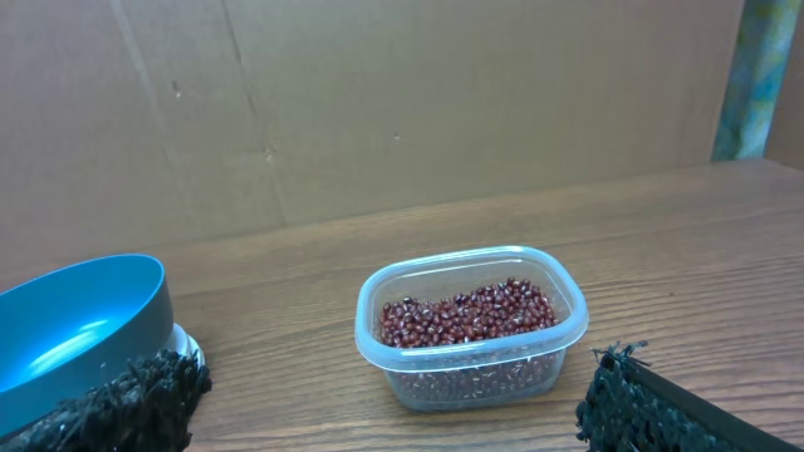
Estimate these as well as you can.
how far left or right do the fingers have to go to be in line with the bright blue bowl at pixel 84,315
Report lengths in cm. Answer: 29.3 to the left
How far forward must the end effector still travel before its fingertips draw even with the bright blue bowl at pixel 84,315, in cm? Leave out the unit. Answer: 23.2
